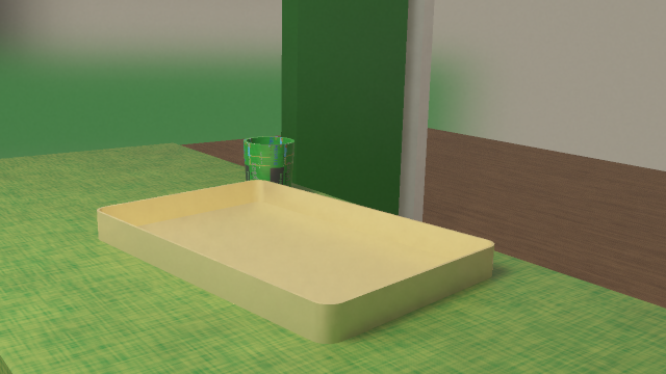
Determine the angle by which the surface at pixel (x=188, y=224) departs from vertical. 90°
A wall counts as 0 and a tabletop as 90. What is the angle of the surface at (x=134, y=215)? 0°
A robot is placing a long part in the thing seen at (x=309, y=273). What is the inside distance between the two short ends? 15 inches
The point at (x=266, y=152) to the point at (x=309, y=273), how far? 12 inches
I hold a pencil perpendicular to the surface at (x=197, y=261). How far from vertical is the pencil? 90°
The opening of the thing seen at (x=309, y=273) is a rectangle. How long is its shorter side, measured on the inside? 9 inches
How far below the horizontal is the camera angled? 13°
